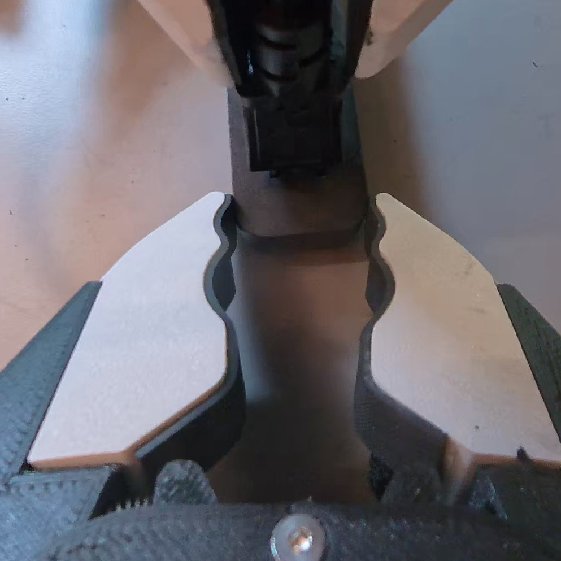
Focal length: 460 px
For this image, determine the depth of the spot at pixel x=114, y=421.
Approximately 7.0 centimeters.
What's the distance from my viewpoint to the spot at pixel x=318, y=74?
It's roughly 8.0 centimeters from the lens.
From the camera, how far is the spot at pixel x=103, y=349?
Its depth is about 8.1 centimeters.
How do the spot at pixel x=129, y=396 and the spot at pixel x=296, y=220 compare, which is closer to the camera?
Looks like the spot at pixel x=129, y=396.
